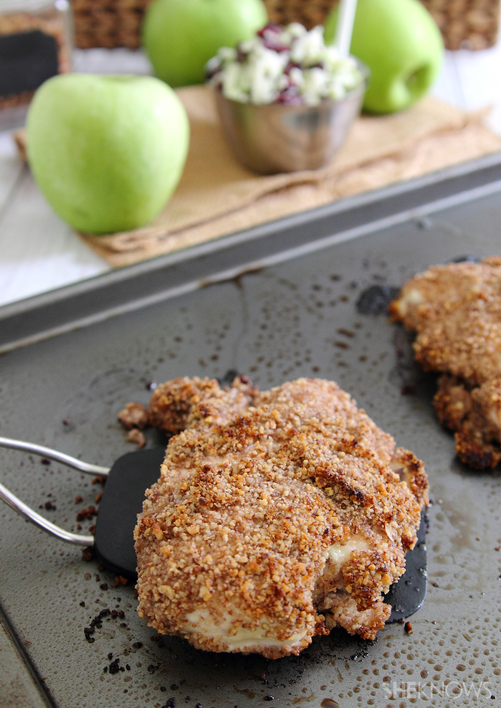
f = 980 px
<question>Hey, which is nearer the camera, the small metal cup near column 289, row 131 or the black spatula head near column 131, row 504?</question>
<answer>The black spatula head</answer>
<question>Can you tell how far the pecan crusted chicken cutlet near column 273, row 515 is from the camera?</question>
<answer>343 mm</answer>
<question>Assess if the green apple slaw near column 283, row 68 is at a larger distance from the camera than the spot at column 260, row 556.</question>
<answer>Yes</answer>
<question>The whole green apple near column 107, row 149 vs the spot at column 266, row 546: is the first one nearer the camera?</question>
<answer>No</answer>
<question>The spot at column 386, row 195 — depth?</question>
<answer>494 mm</answer>
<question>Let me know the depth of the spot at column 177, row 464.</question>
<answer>363 mm</answer>
